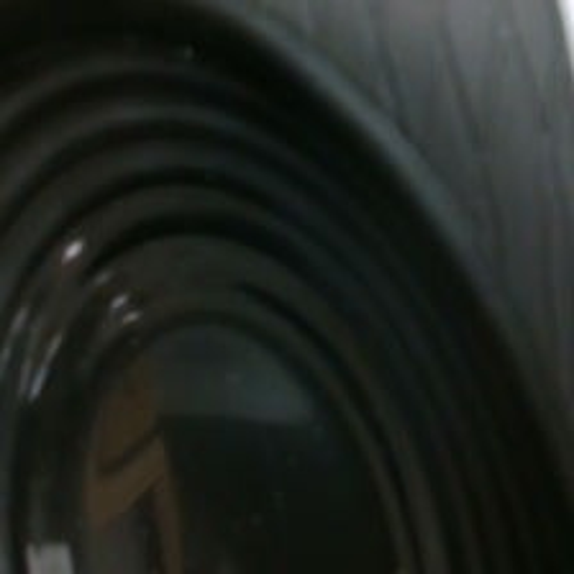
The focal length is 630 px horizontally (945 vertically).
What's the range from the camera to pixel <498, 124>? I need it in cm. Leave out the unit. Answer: 10.0
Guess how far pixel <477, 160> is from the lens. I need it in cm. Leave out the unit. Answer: 10.0
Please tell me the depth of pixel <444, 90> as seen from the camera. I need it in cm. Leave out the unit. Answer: 10.2
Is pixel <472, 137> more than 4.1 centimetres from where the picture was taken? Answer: Yes.
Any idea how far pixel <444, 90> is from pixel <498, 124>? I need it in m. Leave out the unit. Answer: 0.009
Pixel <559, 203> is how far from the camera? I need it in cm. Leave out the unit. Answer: 9.8
